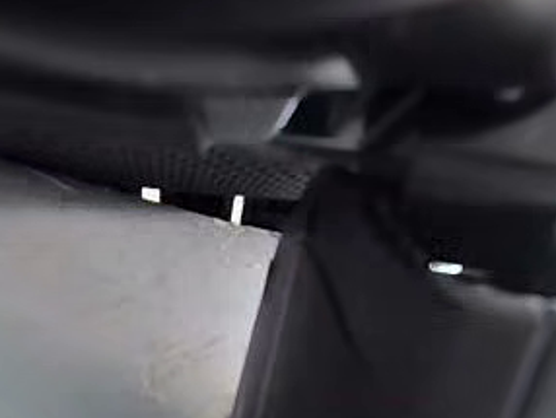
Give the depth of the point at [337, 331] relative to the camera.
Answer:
About 6.0 cm.
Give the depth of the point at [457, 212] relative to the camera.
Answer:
About 6.3 cm.
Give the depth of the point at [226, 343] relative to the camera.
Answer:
About 10.6 cm.
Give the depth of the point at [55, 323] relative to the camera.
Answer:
About 9.5 cm.
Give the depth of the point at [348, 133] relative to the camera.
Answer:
About 6.6 cm.
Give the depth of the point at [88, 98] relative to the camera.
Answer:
About 5.6 cm.
